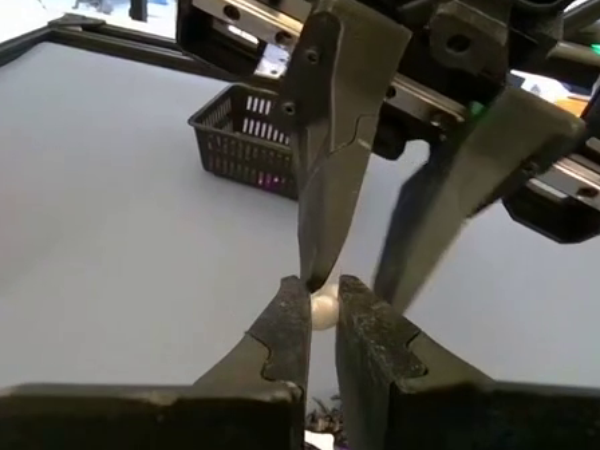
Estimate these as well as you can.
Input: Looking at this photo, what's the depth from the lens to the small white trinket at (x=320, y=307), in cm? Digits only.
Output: 9
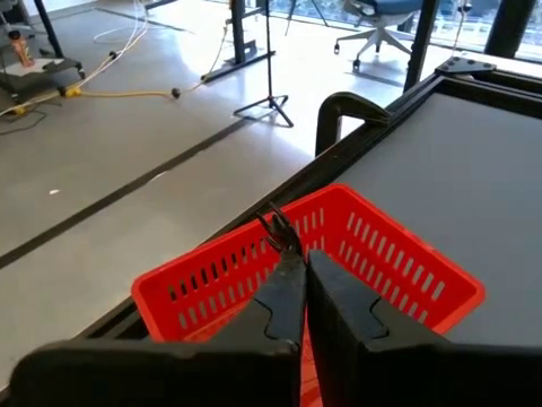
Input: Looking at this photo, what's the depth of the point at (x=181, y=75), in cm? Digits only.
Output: 275
